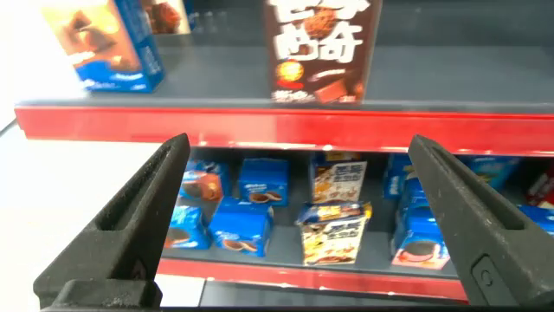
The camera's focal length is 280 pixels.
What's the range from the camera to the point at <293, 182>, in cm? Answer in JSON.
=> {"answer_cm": 69.8}
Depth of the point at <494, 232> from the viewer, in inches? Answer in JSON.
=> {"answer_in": 3.0}
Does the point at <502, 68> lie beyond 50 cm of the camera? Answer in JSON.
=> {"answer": false}
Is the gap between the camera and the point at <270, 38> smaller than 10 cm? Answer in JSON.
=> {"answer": false}
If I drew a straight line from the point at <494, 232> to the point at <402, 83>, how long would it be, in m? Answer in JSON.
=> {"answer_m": 0.252}
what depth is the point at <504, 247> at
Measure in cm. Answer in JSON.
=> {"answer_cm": 7.2}
